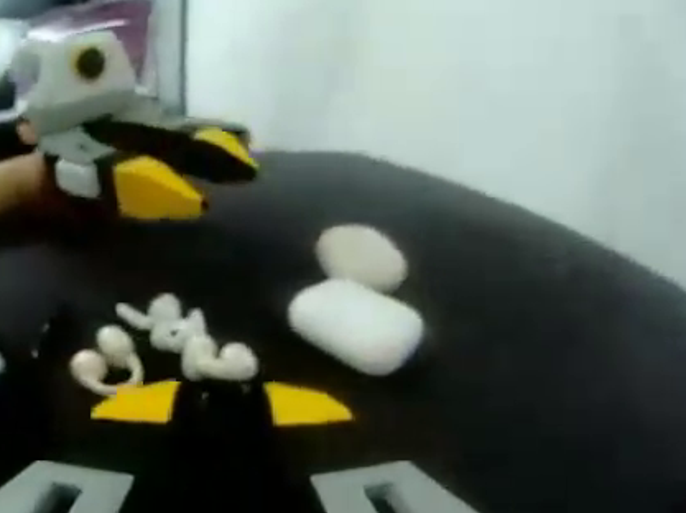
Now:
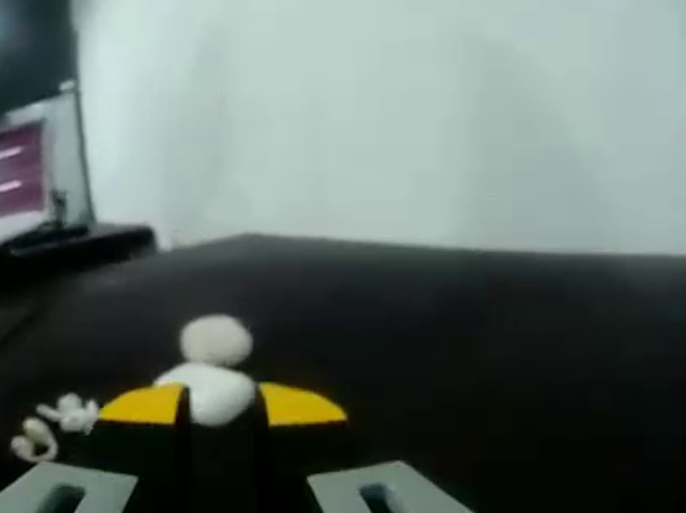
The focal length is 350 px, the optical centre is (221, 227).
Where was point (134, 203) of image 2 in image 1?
[237, 98]
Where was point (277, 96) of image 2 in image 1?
[416, 15]
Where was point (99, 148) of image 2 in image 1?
[202, 42]
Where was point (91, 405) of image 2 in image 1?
[194, 315]
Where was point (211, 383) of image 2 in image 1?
[379, 315]
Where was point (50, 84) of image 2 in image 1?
out of view
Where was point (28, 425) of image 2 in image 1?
[104, 335]
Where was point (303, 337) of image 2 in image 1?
[451, 278]
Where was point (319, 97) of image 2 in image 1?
[464, 28]
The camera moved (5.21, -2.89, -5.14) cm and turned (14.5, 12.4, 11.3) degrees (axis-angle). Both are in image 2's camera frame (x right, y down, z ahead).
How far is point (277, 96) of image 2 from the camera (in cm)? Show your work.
Same point in image 1: (416, 15)
Lens distortion: too large to triangulate
Estimated depth ≈ 67.8 cm
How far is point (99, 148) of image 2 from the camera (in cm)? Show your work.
Same point in image 1: (202, 42)
Lens distortion: too large to triangulate
Estimated depth ≈ 172.7 cm
